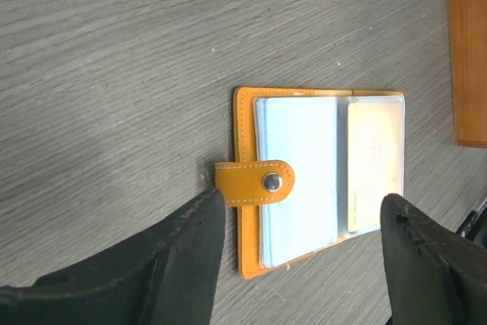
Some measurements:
1. Give the lateral move that would center the gripper on the gold card at x=375, y=111. Use mm. No need to be exact. Positive means left.
-48
2. Follow the gripper's pointing line: does it get within 30 millimeters of the orange card holder at x=255, y=181? Write 1 for yes and 0 for no.
0
3. how far forward along the gripper's pointing direction is the gold card at x=375, y=111 relative to the finger tips
Use mm. No need to be exact.
124
